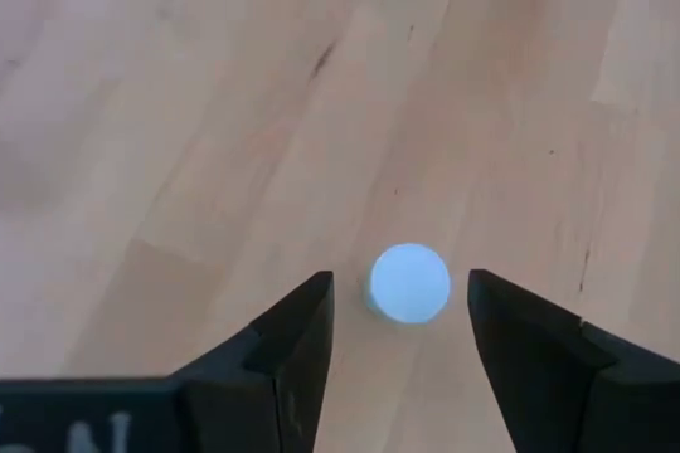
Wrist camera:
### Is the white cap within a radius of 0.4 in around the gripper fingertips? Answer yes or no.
No.

